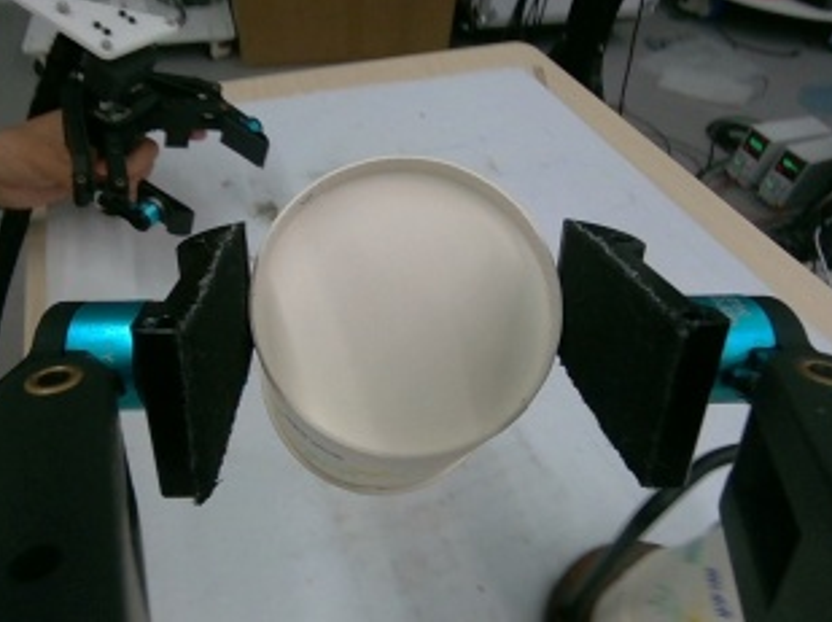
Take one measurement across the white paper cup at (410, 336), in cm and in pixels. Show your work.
Real size ≈ 5.3 cm
Edges: (304, 190), (486, 440)
Size in pixels = √((486 - 304)² + (440 - 190)²) = 309 px
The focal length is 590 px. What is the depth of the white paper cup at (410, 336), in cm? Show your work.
Distance from the camera = focal length · real size / size in pixels = 590 · 5.3 / 309 = 10.1 cm
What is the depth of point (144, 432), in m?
0.336
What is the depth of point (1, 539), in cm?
4.8
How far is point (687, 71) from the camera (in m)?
2.221
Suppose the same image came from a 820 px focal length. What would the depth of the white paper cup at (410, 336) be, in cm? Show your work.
Distance from the camera = focal length · real size / size in pixels = 820 · 5.3 / 309 = 14.1 cm
